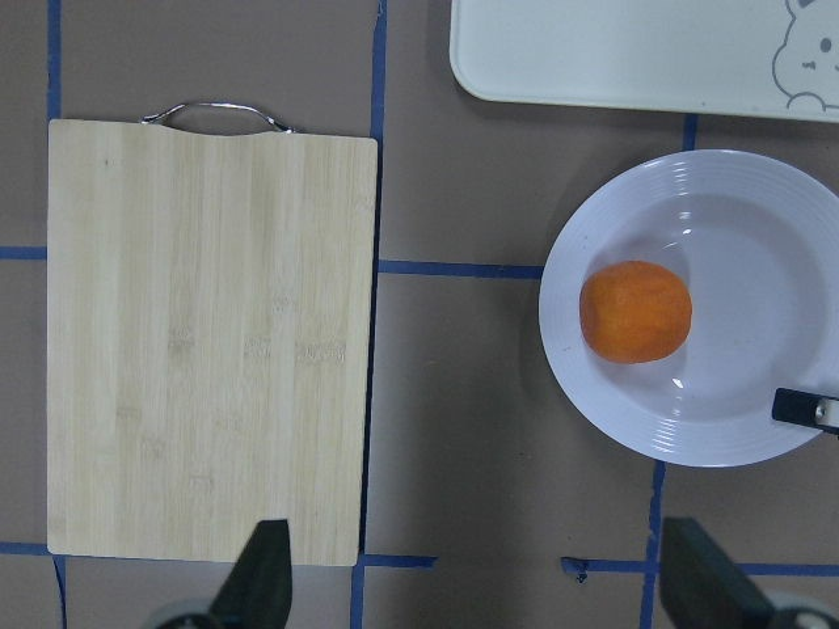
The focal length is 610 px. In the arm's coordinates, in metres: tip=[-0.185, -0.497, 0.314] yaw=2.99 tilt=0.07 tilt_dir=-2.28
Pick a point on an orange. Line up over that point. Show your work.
Orange: at (636, 308)
Spot straight below the gripper: (426, 369)
Offset right in the picture ≈ 0.147 m
Offset up in the picture ≈ 0.047 m
Picture right, in the arm's axes = (cos(yaw), sin(yaw)) = (cos(2.99), sin(2.99)) = (-0.989, 0.151)
Picture up, in the arm's axes = (-sin(yaw), cos(yaw)) = (-0.151, -0.989)
Move = offset right * picture right + offset up * picture up = 0.147 * (-0.989, 0.151) + 0.047 * (-0.151, -0.989) = (-0.152, -0.024) m
Goal = tip + move = (-0.185, -0.497) + (-0.152, -0.024) = (-0.337, -0.521) m
Distance to move = sqrt((-0.152)^2 + (-0.024)^2) = 0.154 m
Lined up already (within 0.02 m)? 0.154 >= 0.02, so no
